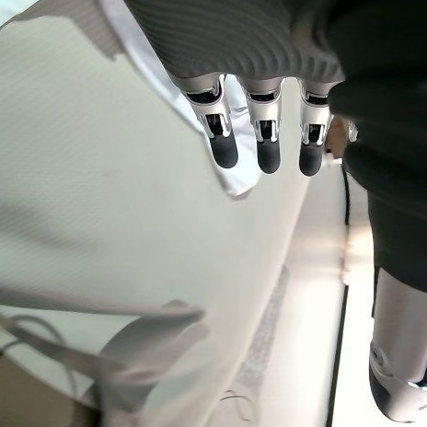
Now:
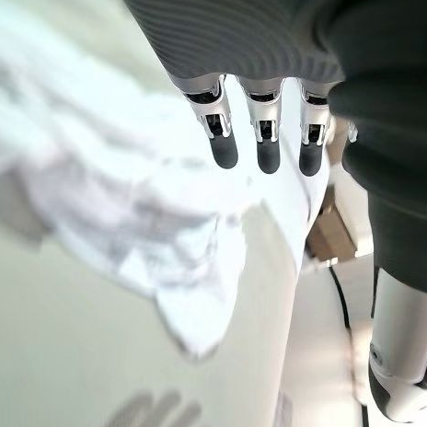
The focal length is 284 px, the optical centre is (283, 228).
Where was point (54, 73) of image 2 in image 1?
out of view
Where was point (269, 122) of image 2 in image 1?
on the gripper
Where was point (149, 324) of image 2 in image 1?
[200, 159]
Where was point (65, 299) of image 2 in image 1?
[139, 119]
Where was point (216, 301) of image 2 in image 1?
[252, 154]
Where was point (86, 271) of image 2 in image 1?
[152, 98]
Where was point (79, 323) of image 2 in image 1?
[150, 143]
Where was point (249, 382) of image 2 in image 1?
[270, 229]
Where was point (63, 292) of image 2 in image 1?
[136, 112]
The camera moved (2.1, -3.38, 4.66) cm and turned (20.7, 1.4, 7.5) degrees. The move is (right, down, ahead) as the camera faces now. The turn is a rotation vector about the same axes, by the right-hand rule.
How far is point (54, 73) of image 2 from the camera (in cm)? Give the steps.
Same point in image 1: out of view, so can't triangulate
Estimated depth ≈ 22.0 cm
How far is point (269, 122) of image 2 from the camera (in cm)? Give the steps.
Same point in image 1: it moves with the camera, so can't triangulate
Estimated depth ≈ 14.0 cm
